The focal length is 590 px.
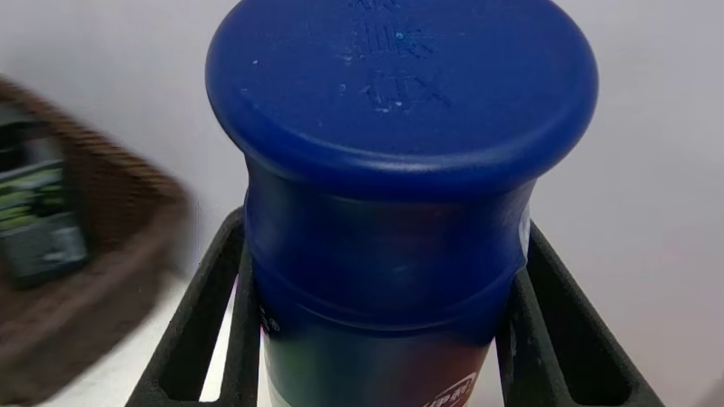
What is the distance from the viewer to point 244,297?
0.092m

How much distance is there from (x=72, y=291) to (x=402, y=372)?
29.4 centimetres

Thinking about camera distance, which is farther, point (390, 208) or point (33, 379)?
point (33, 379)

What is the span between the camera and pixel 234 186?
0.367m

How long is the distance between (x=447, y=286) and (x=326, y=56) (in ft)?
0.114

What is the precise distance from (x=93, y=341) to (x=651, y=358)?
13.21 inches

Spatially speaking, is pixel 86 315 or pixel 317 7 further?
pixel 86 315

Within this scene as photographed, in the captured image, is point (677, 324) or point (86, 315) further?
point (86, 315)

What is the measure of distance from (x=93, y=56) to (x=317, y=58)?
0.368m

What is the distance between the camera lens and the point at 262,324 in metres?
0.103

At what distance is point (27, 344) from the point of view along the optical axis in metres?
0.304

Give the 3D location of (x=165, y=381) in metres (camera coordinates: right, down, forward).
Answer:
(-0.026, 0.024, 0.075)

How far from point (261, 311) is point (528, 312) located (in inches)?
1.68

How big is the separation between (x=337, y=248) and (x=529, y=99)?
3.0 cm

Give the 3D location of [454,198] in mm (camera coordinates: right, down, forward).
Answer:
(10, 0, 67)

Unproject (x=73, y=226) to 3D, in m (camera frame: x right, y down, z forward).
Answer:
(-0.221, 0.017, 0.434)

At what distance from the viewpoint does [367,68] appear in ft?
0.248

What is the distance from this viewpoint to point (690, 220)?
0.732ft

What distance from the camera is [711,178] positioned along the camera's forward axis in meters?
0.215

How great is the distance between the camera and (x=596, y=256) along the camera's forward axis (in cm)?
25.0

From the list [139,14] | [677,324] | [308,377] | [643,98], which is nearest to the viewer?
[308,377]

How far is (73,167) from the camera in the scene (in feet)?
1.473

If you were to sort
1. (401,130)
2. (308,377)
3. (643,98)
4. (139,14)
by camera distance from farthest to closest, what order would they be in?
(139,14) > (643,98) > (308,377) > (401,130)
